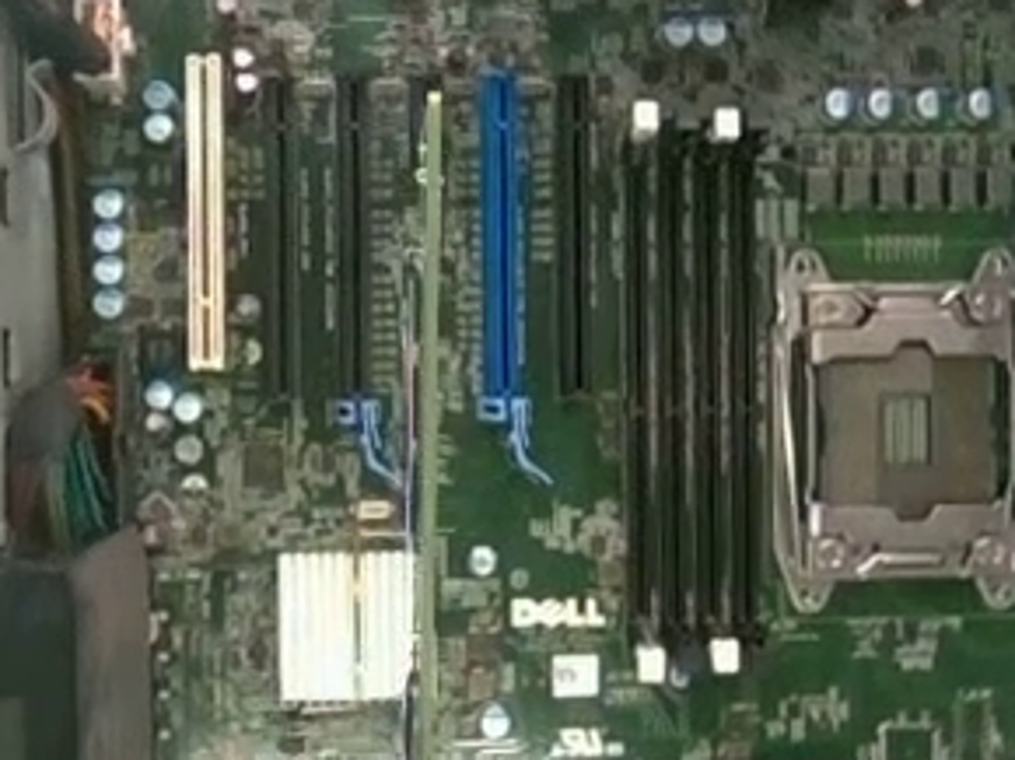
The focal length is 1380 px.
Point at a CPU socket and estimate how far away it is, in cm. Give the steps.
Location: (908, 408)
Edges: (910, 285), (910, 579)
Size in the image = 579 − 285 = 294 px
Physical size ≈ 8.3 cm
Depth = focal length × physical size / size in the image = 1380 × 8.3 / 294 = 39.0 cm
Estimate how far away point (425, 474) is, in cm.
38.5
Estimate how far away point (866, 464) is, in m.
0.389
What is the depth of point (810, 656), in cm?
39.3
